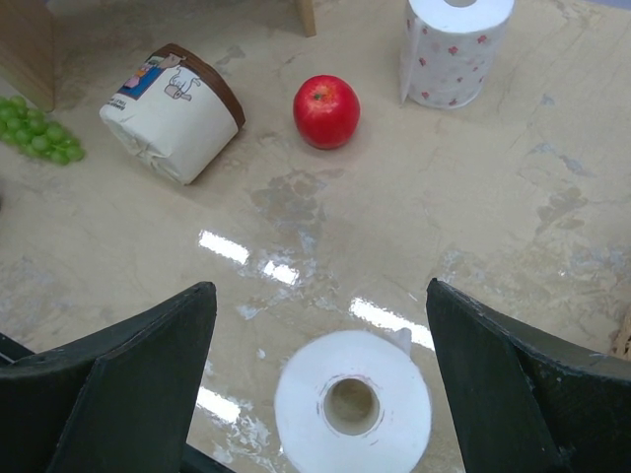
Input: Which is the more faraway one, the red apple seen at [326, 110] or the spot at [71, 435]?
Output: red apple seen at [326, 110]
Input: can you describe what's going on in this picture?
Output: a dark gripper is open over a shiny beige, marbled surface, with a white paper roll between its jaws. further back there's a red apple, a roll in a cream and brown wrapper, a white roll with small red prints and some green grapes. bits of wooden objects show along the top edge.
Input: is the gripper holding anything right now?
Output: it doesn't look like it's gripping anything yet, but a white paper roll is between its open jaws.
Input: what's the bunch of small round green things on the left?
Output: it looks like a bunch of green grapes.
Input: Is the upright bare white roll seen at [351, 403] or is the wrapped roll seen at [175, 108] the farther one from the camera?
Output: wrapped roll
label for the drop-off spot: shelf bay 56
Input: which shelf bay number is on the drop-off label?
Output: the label says shelf bay 56.
